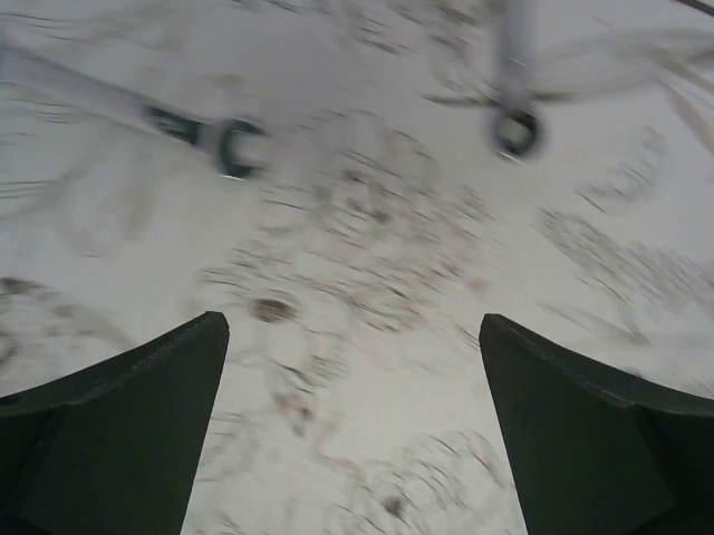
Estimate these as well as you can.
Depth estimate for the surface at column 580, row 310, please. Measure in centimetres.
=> 28.9 cm.
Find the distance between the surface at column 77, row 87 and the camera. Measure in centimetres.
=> 23.7 cm.
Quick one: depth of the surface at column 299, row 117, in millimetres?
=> 254 mm.
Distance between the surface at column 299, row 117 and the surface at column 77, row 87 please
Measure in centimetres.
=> 12.2 cm.
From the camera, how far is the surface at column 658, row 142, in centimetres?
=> 28.5 cm.
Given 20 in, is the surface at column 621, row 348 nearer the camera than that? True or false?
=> True.
